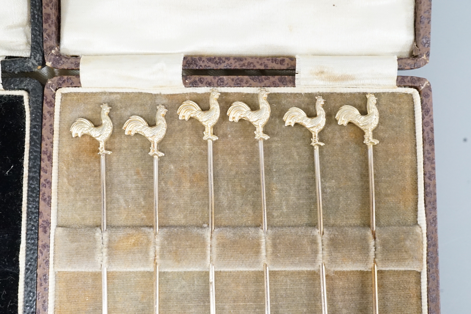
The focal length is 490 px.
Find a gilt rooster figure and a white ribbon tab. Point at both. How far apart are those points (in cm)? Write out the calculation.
Gilt rooster figure: pixel (361, 119), depth ≈ 13.5 cm
White ribbon tab: pixel (132, 71), depth ≈ 13.6 cm
Offset in the image plane ≈ 6.5 cm
Depth offset = 13.6 − 13.5 = 0.1 cm
Distance = √(offset in the image plane² + depth offset²) = √(6.5² + 0.1²) = 6.5 cm
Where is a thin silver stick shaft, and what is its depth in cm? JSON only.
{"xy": [262, 186], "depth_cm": 13.5}
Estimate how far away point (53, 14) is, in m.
0.136
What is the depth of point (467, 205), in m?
0.162
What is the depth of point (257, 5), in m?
0.138
